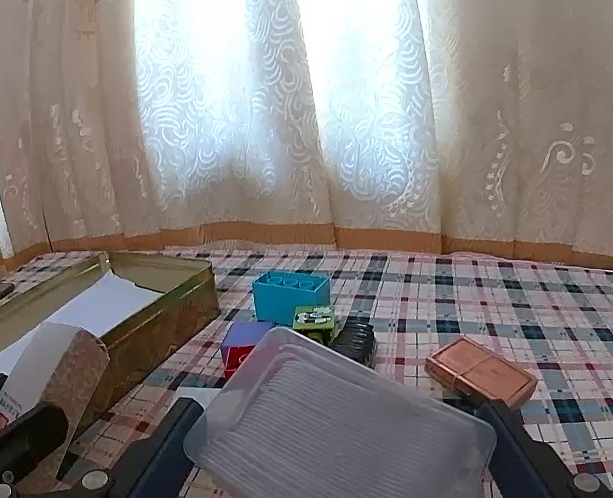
I'd like the distance from the camera to the blue brick at pixel (291,294). (Unit: m) A rough figure will do. Answer in JSON.
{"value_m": 0.32}

Under 0.47 meters from the camera, the green block at pixel (312,318)? Answer in JSON.
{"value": true}

So how far away from us is the copper box at pixel (480,370) in this picture? (Unit: m) A rough figure will do. Answer in JSON.
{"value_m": 0.23}

How far away does the purple block at pixel (243,339) sit from the point where this was shot? (Unit: m) A rough figure will do. Answer in JSON.
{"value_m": 0.29}

depth from camera for the tin at pixel (164,318)
(Unit: m) A rough figure will do. Answer in JSON.
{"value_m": 0.29}

